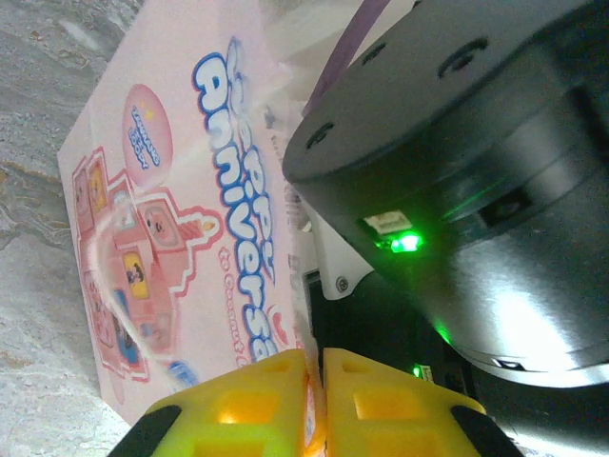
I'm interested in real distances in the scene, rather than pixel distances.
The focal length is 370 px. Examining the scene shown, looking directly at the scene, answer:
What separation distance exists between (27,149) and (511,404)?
0.36 metres

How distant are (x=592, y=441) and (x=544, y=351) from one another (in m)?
0.04

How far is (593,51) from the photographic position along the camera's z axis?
3.8 centimetres

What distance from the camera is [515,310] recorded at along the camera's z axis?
0.06 m

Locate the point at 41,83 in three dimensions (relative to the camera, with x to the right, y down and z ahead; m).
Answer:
(-0.226, -0.123, 0.311)

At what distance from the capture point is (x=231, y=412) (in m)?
0.07

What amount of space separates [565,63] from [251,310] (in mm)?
121

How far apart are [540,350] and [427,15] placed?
6.2 centimetres

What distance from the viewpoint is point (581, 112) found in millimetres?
40

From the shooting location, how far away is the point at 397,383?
0.07 meters

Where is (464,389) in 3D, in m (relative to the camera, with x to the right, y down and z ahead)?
(0.043, 0.045, 0.103)

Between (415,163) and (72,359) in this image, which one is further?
(72,359)

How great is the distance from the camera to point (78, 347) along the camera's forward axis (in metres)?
0.30

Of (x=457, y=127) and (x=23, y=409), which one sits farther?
(x=23, y=409)

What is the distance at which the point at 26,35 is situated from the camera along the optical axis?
309 millimetres

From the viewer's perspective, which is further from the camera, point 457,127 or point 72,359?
point 72,359

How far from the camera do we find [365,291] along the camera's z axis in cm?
14.5
